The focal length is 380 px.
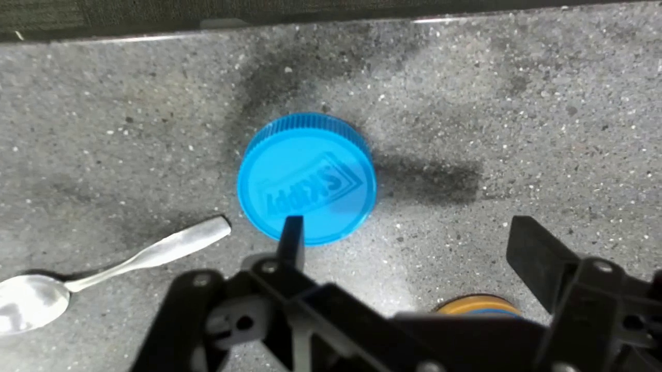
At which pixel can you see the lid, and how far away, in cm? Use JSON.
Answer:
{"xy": [308, 181], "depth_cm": 18.9}

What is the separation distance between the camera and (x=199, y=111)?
191mm

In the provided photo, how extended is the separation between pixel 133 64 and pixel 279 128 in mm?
74

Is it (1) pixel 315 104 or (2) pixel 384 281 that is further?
(2) pixel 384 281

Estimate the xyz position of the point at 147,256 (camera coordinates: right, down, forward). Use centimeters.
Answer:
(-10.9, 4.0, 22.1)

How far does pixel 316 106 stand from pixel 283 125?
2.1 cm

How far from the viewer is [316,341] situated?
97mm

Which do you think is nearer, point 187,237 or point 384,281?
point 187,237

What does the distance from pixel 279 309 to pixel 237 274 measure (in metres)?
0.024

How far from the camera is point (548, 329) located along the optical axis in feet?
0.259

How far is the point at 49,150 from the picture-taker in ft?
0.647

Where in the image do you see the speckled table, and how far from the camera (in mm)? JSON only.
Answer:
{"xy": [559, 129], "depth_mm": 204}

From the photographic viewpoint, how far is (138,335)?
0.269 m

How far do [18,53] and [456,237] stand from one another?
247 mm

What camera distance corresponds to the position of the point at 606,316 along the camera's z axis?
87 millimetres

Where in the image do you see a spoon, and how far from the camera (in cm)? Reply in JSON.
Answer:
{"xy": [155, 256], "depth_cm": 22.2}

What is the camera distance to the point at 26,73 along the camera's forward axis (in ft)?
0.581

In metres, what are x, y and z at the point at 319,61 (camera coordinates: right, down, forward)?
(-0.007, -0.060, 0.182)

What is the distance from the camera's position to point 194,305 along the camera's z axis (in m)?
0.097

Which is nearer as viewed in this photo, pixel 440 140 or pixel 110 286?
pixel 440 140
